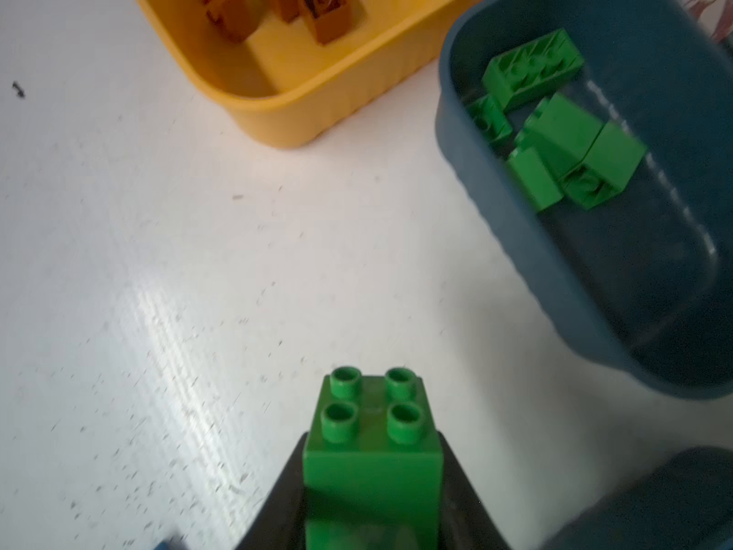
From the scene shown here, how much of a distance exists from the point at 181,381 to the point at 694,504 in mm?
312

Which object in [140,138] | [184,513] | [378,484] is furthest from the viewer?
[140,138]

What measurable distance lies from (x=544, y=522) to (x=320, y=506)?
21.2cm

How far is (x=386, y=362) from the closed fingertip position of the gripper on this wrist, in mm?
123

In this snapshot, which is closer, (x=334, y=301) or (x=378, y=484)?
(x=378, y=484)

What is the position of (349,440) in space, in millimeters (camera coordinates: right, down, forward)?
(-4, 36, 73)

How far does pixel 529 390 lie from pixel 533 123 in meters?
0.174

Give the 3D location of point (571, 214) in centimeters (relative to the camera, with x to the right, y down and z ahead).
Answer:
(15.7, -4.3, 23.2)

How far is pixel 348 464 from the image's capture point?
0.070 meters

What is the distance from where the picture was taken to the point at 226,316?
22.1 cm

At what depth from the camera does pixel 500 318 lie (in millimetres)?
223

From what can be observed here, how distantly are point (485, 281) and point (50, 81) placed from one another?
14.47 inches

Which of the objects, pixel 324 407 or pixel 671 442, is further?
pixel 671 442

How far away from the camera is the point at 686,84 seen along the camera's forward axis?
0.650 feet

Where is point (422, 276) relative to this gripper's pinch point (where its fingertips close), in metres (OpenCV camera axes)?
(0.040, -0.048, 0.131)

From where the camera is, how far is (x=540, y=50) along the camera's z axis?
231mm

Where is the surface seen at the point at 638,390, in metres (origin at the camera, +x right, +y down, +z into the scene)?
(0.194, 0.077, 0.216)

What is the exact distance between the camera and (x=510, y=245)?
8.14 inches

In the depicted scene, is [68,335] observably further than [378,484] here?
Yes

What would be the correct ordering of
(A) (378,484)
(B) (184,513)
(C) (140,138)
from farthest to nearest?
(C) (140,138) > (B) (184,513) > (A) (378,484)

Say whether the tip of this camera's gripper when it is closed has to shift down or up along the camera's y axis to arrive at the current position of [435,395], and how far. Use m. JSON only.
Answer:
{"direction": "down", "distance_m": 0.029}

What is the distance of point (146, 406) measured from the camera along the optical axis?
0.696 feet

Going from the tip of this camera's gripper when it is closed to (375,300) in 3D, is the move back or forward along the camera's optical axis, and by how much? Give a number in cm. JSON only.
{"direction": "forward", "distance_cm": 12.8}

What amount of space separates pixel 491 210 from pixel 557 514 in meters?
0.194

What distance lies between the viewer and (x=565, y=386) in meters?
0.216

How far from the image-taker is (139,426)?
0.691 ft

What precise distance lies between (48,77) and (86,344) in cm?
20.1
